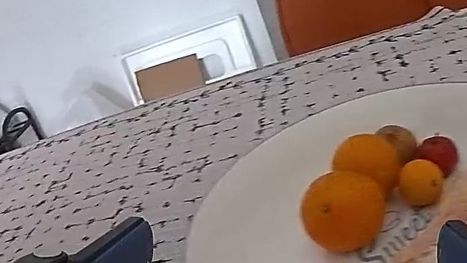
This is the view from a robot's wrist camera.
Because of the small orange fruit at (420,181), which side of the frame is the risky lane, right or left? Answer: Right
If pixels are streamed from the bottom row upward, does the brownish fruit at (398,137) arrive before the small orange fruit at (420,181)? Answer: No
